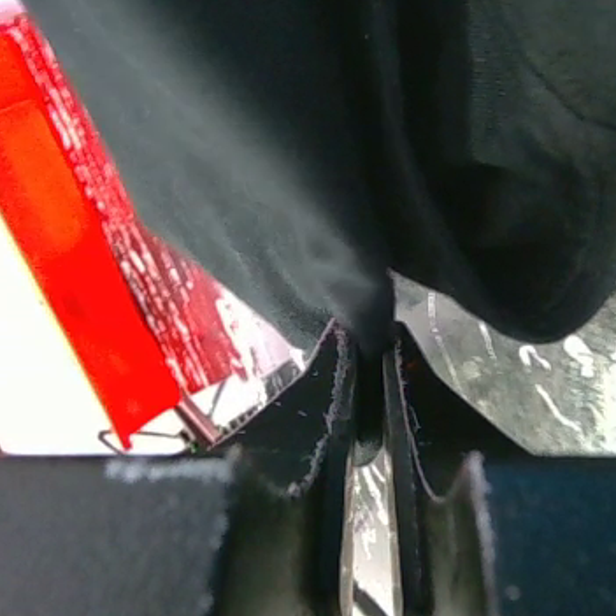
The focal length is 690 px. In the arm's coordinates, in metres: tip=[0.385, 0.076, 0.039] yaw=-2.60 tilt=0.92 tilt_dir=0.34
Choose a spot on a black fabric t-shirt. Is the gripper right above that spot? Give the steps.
Black fabric t-shirt: at (346, 39)
Spot straight below the gripper: (480, 270)
Error right in the picture ~ -0.024 m
Error up in the picture ~ 0.055 m
Picture right, in the arm's axes = (cos(yaw), sin(yaw)) = (cos(-2.60), sin(-2.60)) = (-0.857, -0.516)
Picture up, in the arm's axes = (-sin(yaw), cos(yaw)) = (0.516, -0.857)
Move = error right * picture right + error up * picture up = -0.024 * (-0.857, -0.516) + 0.055 * (0.516, -0.857) = (0.049, -0.035) m
Target = tip + move = (0.385, 0.076) + (0.049, -0.035) = (0.434, 0.041) m
Length of the move = sqrt(0.049**2 + (-0.035)**2) = 0.060 m
Lined up (within 0.02 m)? 0.060 >= 0.02, so no
